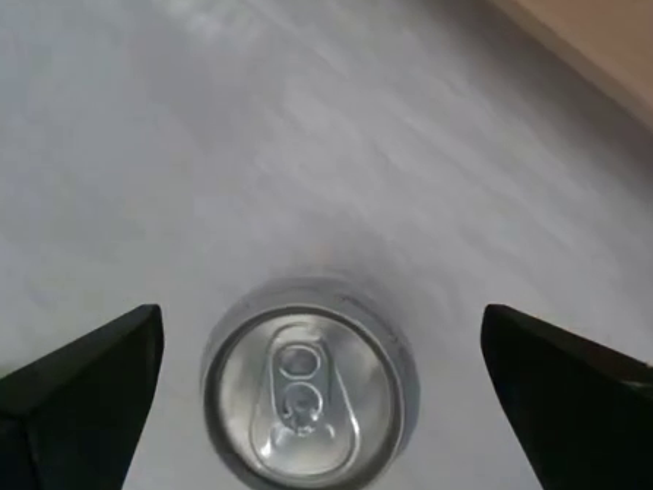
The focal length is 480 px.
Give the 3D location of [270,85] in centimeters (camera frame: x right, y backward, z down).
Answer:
(-3.0, -25.4, -8.6)

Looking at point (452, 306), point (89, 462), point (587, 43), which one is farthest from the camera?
point (452, 306)

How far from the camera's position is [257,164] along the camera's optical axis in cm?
25.3

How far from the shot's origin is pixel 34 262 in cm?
25.9

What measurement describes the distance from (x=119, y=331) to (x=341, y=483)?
7.7 centimetres

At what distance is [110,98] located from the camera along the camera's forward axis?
25.8cm

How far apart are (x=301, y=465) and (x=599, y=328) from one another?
0.602ft

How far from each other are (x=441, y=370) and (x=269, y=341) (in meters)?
0.143

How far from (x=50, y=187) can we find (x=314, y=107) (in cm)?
15.8

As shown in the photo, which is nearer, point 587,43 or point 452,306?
point 587,43

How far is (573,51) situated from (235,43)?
16.2 cm

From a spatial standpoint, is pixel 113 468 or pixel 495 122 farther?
pixel 495 122

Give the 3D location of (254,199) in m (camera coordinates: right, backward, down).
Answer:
(-0.039, -0.253, -0.024)

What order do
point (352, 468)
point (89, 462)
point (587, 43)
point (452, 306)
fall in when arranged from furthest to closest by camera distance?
point (452, 306) → point (587, 43) → point (352, 468) → point (89, 462)

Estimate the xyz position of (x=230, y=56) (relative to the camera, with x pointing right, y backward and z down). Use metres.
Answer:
(-0.053, -0.255, -0.103)

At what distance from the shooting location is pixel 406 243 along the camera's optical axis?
0.250 metres

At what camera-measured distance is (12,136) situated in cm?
26.1

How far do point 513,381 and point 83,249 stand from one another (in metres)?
0.238

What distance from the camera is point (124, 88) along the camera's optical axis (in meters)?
0.258

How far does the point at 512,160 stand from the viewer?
0.248 metres

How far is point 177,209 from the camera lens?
25.5cm

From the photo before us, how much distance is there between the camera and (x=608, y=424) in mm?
76

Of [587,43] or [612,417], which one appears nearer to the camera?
[612,417]
